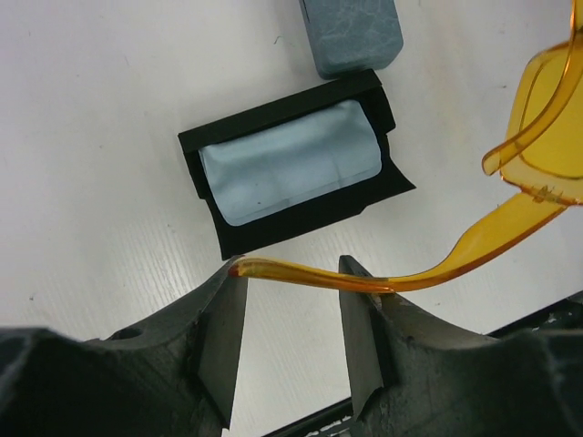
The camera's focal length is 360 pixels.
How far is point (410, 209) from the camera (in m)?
0.31
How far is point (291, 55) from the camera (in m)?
0.30
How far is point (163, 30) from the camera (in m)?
0.28
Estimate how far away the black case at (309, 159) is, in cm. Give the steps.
True span: about 16.0 cm
Endpoints: (200, 197), (385, 134)
Span in pixels = sqrt((385 - 200)^2 + (197 - 134)^2) = 195 px
Distance from the camera = focal length * true span / span in pixels = 360 * 16.0 / 195 = 29.5 cm
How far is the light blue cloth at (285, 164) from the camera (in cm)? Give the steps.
True span: about 14.0 cm
Endpoints: (210, 190), (375, 135)
Span in pixels = sqrt((375 - 210)^2 + (190 - 135)^2) = 174 px
Distance from the camera = focal length * true span / span in pixels = 360 * 14.0 / 174 = 29.0 cm
